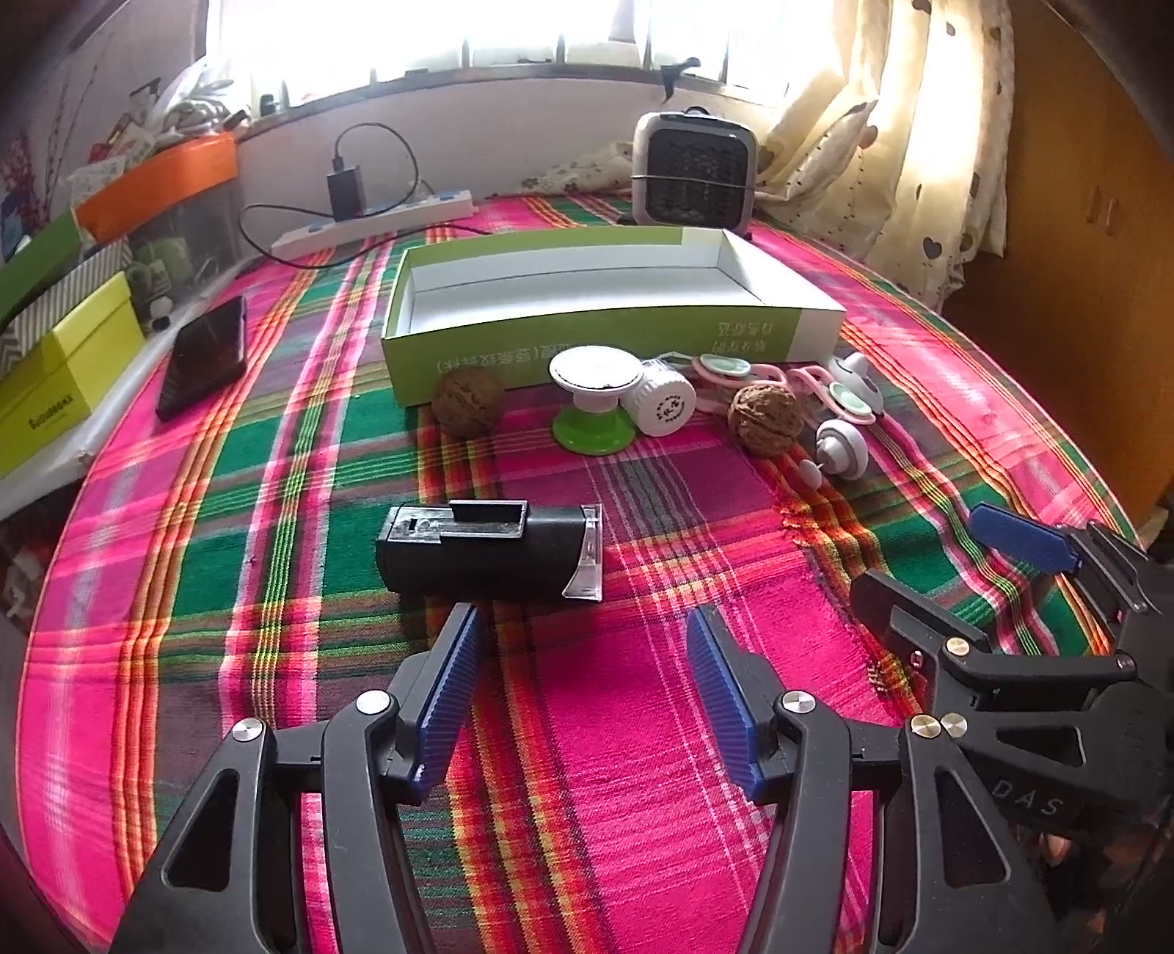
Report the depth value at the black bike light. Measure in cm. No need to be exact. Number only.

12

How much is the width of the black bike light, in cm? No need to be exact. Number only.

3

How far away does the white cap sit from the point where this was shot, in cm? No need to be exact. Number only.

17

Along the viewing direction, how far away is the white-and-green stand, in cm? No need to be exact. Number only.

16

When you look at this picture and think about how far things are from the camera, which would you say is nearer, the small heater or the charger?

small heater

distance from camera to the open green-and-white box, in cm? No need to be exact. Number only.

27

